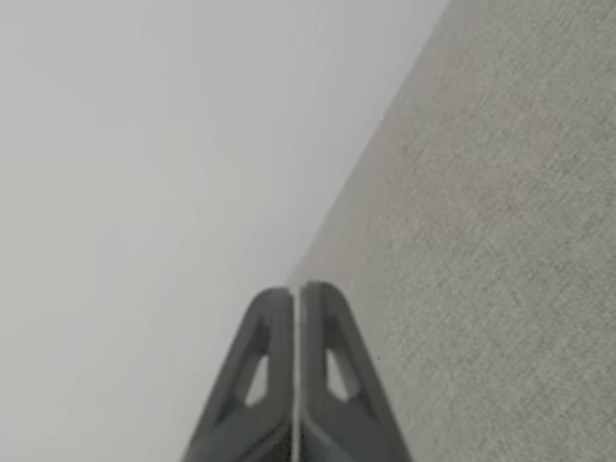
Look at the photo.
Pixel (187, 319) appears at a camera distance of 66.8 cm.
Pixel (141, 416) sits 72.1 cm from the camera.
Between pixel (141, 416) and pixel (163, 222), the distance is 21.9 cm.
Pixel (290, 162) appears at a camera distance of 61.6 cm.
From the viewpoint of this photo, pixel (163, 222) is 61.7 cm away.
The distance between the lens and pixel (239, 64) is 56.4 cm.
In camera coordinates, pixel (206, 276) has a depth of 64.8 cm.
